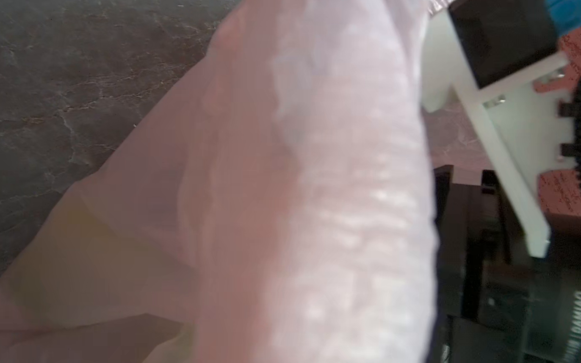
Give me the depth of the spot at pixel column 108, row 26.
Looks like 0.303 m.
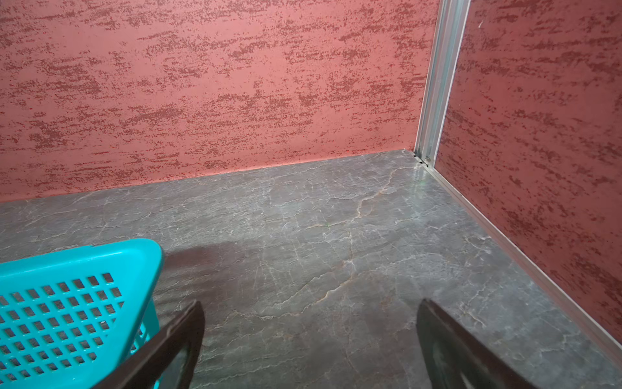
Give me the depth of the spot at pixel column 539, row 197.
Looks like 0.272 m.
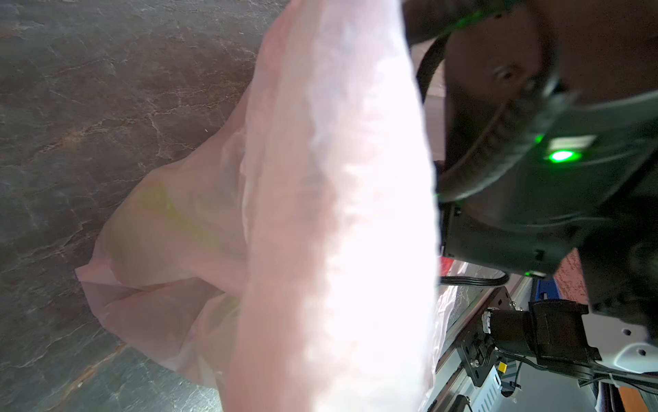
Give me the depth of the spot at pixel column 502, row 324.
Looks like 0.365 m.
